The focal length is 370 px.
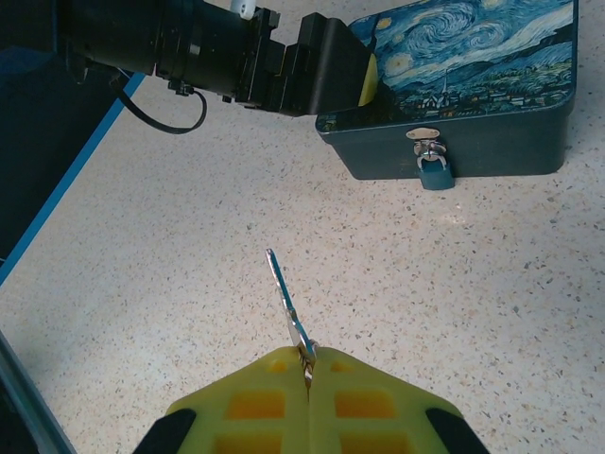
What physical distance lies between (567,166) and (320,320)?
8.54 inches

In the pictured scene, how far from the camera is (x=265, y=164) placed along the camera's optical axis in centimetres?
42.6

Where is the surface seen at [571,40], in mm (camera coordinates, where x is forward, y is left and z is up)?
(222, -162, 116)

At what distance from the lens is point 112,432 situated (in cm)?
36.1

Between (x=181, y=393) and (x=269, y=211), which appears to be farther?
(x=269, y=211)

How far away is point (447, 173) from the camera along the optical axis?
28.5cm

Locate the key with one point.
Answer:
[285, 301]

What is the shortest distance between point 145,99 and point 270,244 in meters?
0.467

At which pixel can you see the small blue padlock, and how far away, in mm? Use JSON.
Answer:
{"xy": [434, 170], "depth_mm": 286}

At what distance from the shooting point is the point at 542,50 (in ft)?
0.752

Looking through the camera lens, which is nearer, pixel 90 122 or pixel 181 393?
pixel 181 393

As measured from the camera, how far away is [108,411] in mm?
376

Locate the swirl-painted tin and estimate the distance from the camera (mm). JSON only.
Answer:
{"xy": [477, 144], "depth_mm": 257}

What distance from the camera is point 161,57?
23.3cm

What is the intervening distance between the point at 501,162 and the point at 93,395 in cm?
45.5

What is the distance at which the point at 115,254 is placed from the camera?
493 millimetres

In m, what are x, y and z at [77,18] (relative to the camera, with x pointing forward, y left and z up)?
(0.207, 0.128, 0.120)

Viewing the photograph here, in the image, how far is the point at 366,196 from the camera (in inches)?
13.32

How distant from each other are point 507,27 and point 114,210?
524 mm

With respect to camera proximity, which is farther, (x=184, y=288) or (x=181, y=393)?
(x=184, y=288)
